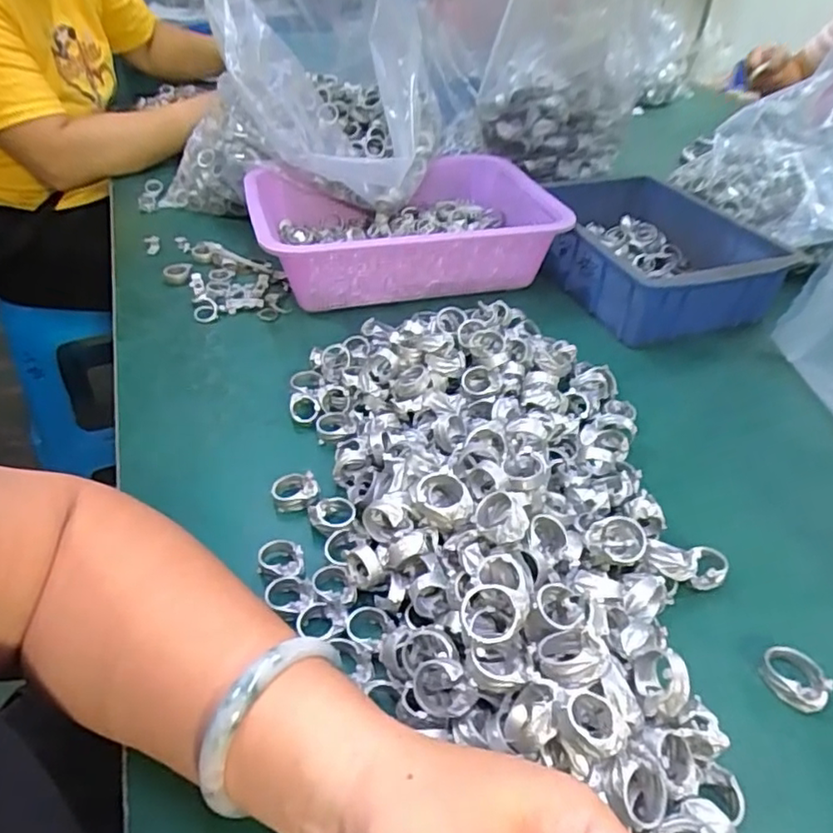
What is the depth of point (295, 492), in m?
0.387
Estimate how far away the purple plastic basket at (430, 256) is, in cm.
64.3
